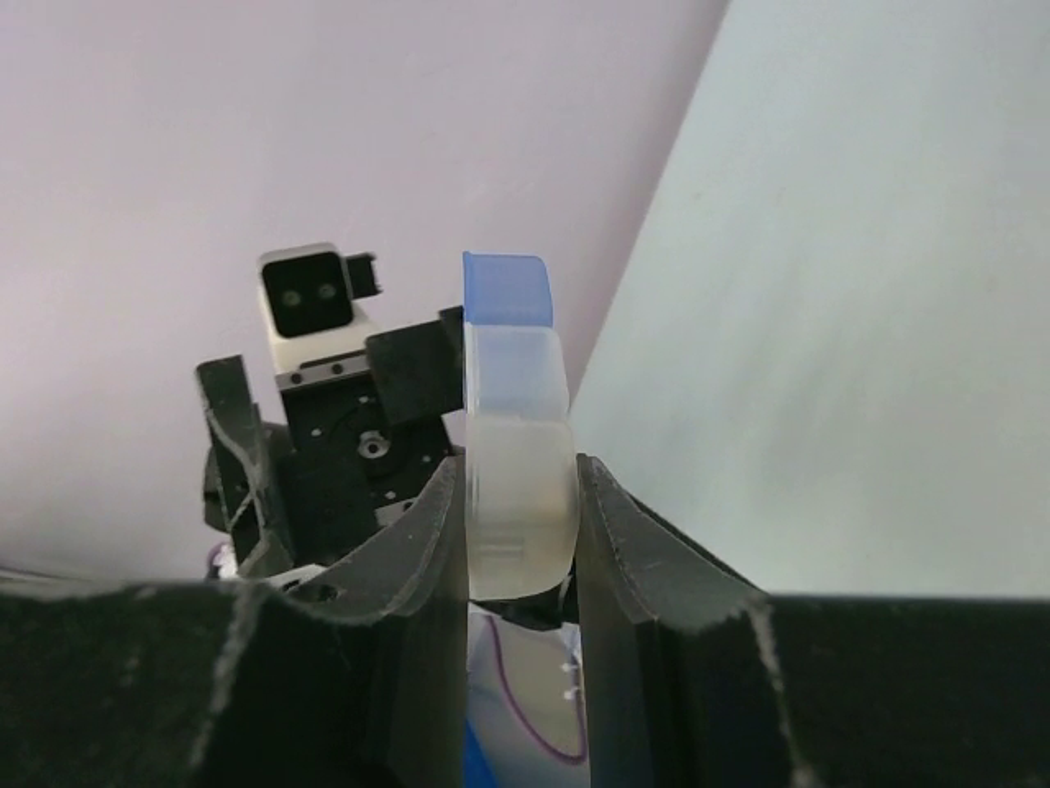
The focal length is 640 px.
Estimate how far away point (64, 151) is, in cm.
63.9
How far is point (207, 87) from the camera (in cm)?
66.9
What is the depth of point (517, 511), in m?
0.127
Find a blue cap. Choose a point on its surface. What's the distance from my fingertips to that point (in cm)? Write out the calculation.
Where the fingertips would meet: at (527, 470), depth ≈ 14.9 cm
Blue cap: at (504, 286), depth ≈ 16.9 cm
Forward = object depth - fingertip depth = 16.9 - 14.9 = 2.0 cm
Right of the fingertips ≈ -0.6 cm
Down from the fingertips ≈ -4.6 cm
Total distance = √(forward² + right² + down²) = √(2.0² + (-0.6)² + (-4.6)²) = 5.1 cm
